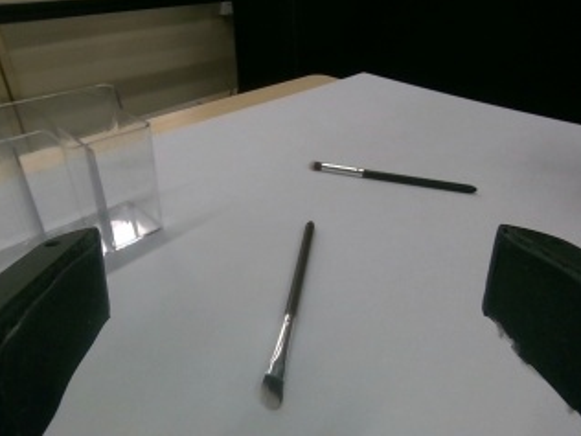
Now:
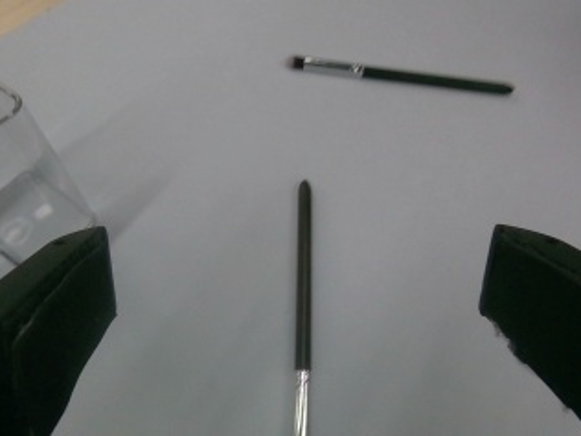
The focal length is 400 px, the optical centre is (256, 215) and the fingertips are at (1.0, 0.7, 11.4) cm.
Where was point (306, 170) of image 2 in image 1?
[313, 218]
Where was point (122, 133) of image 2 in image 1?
[193, 190]
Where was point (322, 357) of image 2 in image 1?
[307, 319]
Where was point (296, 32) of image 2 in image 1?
[320, 152]
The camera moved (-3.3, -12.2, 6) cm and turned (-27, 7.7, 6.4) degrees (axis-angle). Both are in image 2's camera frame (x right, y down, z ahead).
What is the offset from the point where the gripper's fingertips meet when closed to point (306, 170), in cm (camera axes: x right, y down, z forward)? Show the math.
Same point in image 1: (313, 218)
Lens distortion: small
With the camera's turn undone = (313, 218) rotated by (27, -7.7, -6.4) degrees = (250, 12)
Shift in y = 12 - 170 = -158 px
Pixels from centre = 12 - 215 = -203 px
Depth = (focal length * move down - pixels from centre * move ahead) / shift = (400 * (-12.2) - (-203) * 6) / (-158) = (-4880 - (-1218)) / (-158) = -3662 / (-158) = 23.2 cm
Right of the camera = (x - centre x) * depth / focal length = (306 - 256) * 23.2 / 400 = 2.9 cm
Down from the camera = (y - centre y) * depth / focal length = (170 - 215) * 23.2 / 400 = -2.6 cm
From the fingertips = (right, down, depth) - fingertips = (2.9, -2.6, 23.2) - (1.0, 0.7, 11.4) = (1.9, -3.3, 11.8) cm
Between the fingers? no
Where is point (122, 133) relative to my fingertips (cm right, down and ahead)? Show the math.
Same point in image 1: (193, 190)
Lens distortion: small
With the camera's turn undone = (193, 190) rotated by (27, -7.7, -6.4) degrees = (106, -13)
Shift in y = -13 - 133 = -146 px
Pixels from centre = -13 - 215 = -228 px
Depth = (focal length * move down - pixels from centre * move ahead) / shift = (400 * (-12.2) - (-228) * 6) / (-146) = (-4880 - (-1368)) / (-146) = -3512 / (-146) = 24.1 cm
Right of the camera = (x - centre x) * depth / focal length = (122 - 256) * 24.1 / 400 = -8.1 cm
Down from the camera = (y - centre y) * depth / focal length = (133 - 215) * 24.1 / 400 = -4.9 cm
From the fingertips = (right, down, depth) - fingertips = (-8.1, -4.9, 24.1) - (1.0, 0.7, 11.4) = (-9.1, -5.6, 12.7) cm
Between the fingers? no
